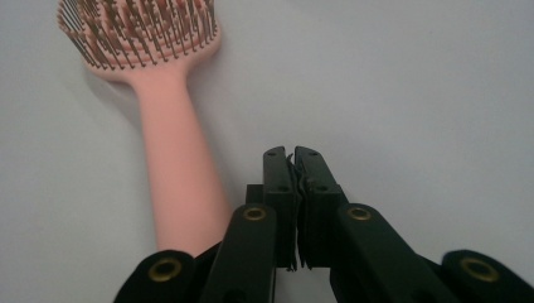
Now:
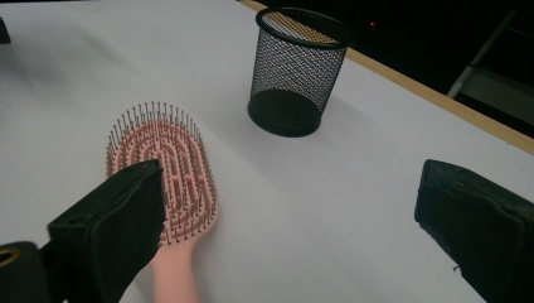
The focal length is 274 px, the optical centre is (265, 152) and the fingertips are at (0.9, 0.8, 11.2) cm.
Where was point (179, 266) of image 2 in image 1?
[170, 86]
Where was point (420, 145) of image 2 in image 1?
out of view
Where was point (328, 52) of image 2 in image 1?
out of view
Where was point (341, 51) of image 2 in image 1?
out of view
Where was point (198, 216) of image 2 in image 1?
[193, 36]
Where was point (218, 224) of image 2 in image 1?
[221, 48]
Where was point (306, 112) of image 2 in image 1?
out of view
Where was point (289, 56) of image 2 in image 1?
out of view
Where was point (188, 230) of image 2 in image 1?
[179, 49]
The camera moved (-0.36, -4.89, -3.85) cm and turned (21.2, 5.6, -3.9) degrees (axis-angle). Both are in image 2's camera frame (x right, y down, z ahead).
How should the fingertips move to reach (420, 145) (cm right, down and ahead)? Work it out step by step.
Same point in image 1: out of view, so can't triangulate
Depth ≈ 30.7 cm
Right of the camera = (x - centre x) · depth / focal length = (420 - 265) · 30.7 / 274 = 17.4 cm
Down from the camera = (y - centre y) · depth / focal length = (145 - 152) · 30.7 / 274 = -0.8 cm
From the fingertips = (right, down, depth) - fingertips = (17.4, -0.8, 30.7) - (0.9, 0.8, 11.2) = (16.5, -1.6, 19.5) cm
Between the fingers? no
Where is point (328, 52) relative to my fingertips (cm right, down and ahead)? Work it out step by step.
Same point in image 1: out of view, so can't triangulate
Depth ≈ 22.2 cm
Right of the camera = (x - centre x) · depth / focal length = (328 - 265) · 22.2 / 274 = 5.1 cm
Down from the camera = (y - centre y) · depth / focal length = (52 - 152) · 22.2 / 274 = -8.1 cm
From the fingertips = (right, down, depth) - fingertips = (5.1, -8.1, 22.2) - (0.9, 0.8, 11.2) = (4.2, -8.9, 11.0) cm
Between the fingers? no
